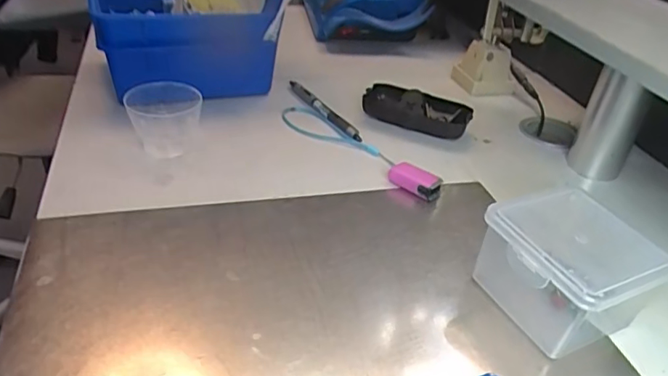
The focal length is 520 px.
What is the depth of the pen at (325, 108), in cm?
56.4
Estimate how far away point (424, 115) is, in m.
0.543
